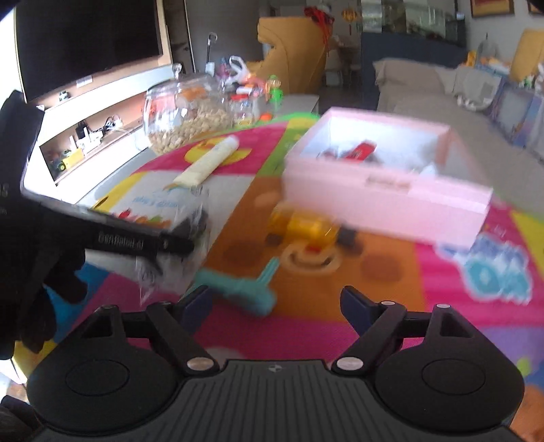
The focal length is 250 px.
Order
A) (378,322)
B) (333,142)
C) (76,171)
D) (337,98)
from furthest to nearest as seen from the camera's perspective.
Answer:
(337,98)
(76,171)
(333,142)
(378,322)

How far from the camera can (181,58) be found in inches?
93.65

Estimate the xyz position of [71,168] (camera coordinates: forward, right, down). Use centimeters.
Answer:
(144.7, -156.8, -46.3)

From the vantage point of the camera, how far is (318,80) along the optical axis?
2019 millimetres

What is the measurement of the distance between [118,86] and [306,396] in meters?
2.562

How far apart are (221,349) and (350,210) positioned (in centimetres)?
16.4

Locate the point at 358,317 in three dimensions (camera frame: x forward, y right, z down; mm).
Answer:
(105, 37, 40)

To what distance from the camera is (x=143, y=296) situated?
0.649 feet

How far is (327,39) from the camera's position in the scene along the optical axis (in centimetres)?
159.0

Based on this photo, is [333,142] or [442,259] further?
[333,142]

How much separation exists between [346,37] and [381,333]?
4847mm

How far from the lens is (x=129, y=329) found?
77 millimetres

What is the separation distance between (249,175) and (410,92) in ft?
4.791

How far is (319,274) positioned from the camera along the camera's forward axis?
0.204m

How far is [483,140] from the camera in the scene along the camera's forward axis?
650mm

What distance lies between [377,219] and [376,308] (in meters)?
0.147

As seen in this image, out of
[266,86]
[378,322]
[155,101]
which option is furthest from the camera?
[266,86]

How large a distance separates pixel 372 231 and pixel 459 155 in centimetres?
16.9

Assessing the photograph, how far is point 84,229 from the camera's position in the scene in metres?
0.116

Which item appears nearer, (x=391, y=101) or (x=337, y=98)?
(x=391, y=101)

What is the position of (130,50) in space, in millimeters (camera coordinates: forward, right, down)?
(1668, -1385, -1698)

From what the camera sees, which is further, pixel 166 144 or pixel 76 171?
pixel 76 171

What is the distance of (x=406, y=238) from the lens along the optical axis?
0.223 metres
